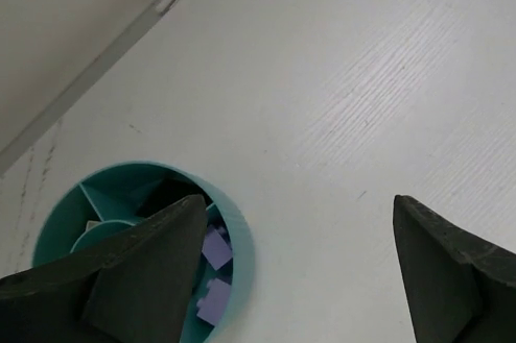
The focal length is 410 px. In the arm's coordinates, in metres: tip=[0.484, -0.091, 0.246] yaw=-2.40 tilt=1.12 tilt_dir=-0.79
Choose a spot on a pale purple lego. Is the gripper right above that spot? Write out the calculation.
Pale purple lego: at (212, 304)
Going straight down, the gripper lands at: (329, 234)
Error right in the image ≈ -0.085 m
Error up in the image ≈ -0.055 m
Image right, in the arm's axes = (cos(yaw), sin(yaw)) = (cos(-2.40), sin(-2.40)) = (-0.737, -0.675)
Image up, in the arm's axes = (-sin(yaw), cos(yaw)) = (0.675, -0.737)
Move = error right · image right + error up · image up = -0.085 · (-0.737, -0.675) + (-0.055) · (0.675, -0.737) = (0.026, 0.098) m
New position = tip + move = (0.484, -0.091) + (0.026, 0.098) = (0.510, 0.007) m
Length of the move = √(0.026² + 0.098²) = 0.101 m
Lined up (within 0.02 m)? 0.101 ≥ 0.02, so no
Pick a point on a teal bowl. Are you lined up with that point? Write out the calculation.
Teal bowl: at (101, 206)
Going straight down, the gripper lands at: (329, 234)
Error right in the image ≈ -0.162 m
Error up in the image ≈ 0.017 m
Image right, in the arm's axes = (cos(yaw), sin(yaw)) = (cos(-2.40), sin(-2.40)) = (-0.737, -0.675)
Image up, in the arm's axes = (-sin(yaw), cos(yaw)) = (0.675, -0.737)
Move = error right · image right + error up · image up = -0.162 · (-0.737, -0.675) + 0.017 · (0.675, -0.737) = (0.131, 0.097) m
New position = tip + move = (0.484, -0.091) + (0.131, 0.097) = (0.615, 0.006) m
Length of the move = √(0.131² + 0.097²) = 0.163 m
Lined up (within 0.02 m)? 0.163 ≥ 0.02, so no
